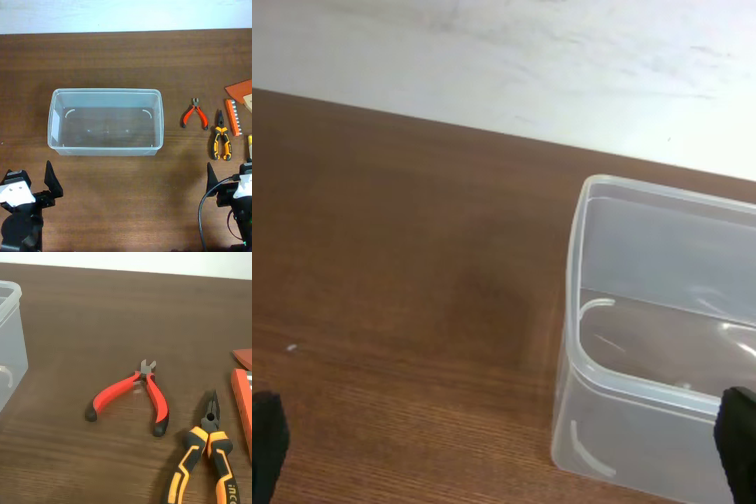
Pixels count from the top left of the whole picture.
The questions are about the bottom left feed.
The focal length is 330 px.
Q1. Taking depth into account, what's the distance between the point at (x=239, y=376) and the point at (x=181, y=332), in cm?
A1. roughly 12.6 cm

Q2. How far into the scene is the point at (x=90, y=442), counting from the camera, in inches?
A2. roughly 11.8 in

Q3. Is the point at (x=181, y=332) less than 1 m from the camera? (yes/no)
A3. yes

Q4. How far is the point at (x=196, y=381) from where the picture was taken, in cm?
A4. roughly 36.3 cm

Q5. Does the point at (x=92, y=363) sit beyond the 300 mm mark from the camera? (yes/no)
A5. yes

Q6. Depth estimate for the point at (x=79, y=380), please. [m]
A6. roughly 0.367 m

